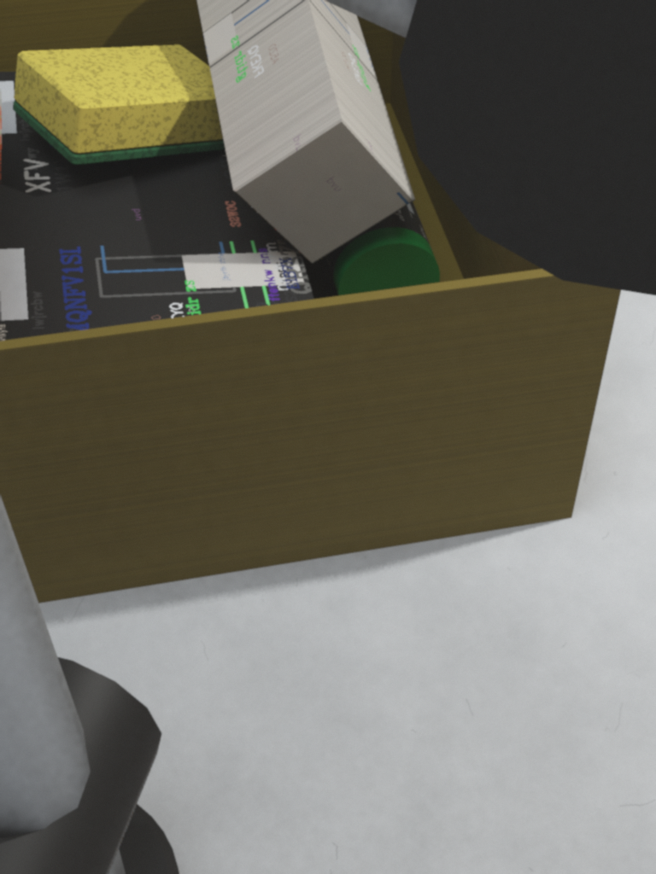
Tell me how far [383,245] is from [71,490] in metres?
0.246

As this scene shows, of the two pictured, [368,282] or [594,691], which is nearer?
[594,691]

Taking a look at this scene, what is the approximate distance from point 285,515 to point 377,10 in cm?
43.9

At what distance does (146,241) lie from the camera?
721 mm

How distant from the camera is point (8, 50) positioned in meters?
0.846

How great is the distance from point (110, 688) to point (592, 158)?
305 millimetres

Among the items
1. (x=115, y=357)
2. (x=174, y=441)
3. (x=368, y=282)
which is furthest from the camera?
(x=368, y=282)

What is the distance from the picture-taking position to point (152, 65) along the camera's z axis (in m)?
0.767

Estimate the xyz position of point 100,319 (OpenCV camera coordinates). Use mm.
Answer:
(-119, -61, 672)

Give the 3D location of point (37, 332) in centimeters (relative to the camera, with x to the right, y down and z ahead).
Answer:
(-14.9, -5.4, 65.9)

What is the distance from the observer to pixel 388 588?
64.3cm

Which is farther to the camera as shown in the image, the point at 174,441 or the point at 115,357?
the point at 174,441

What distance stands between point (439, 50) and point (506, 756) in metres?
0.443

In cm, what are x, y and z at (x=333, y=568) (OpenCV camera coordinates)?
(0.3, 6.7, 65.1)

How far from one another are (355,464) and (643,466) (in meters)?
0.182

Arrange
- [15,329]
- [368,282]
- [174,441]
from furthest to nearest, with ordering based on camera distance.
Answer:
1. [368,282]
2. [15,329]
3. [174,441]

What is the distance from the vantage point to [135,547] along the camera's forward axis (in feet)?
2.036

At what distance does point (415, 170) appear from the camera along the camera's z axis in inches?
34.56

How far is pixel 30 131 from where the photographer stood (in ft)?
2.568

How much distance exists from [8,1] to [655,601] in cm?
54.6

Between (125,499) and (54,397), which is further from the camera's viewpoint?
(125,499)

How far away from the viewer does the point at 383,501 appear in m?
0.632

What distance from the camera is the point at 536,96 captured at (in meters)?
0.191
